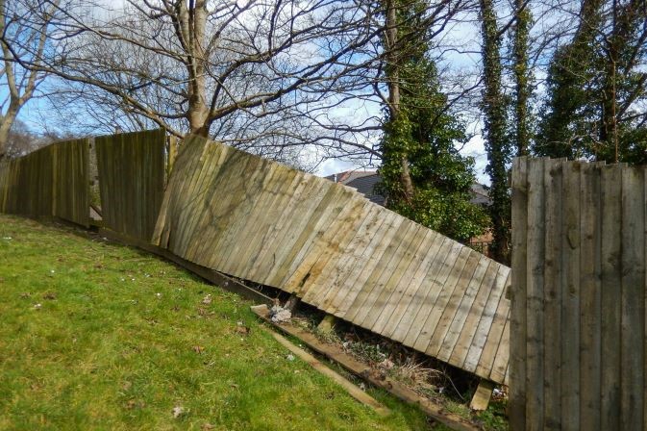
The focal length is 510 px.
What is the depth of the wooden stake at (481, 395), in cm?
471.1
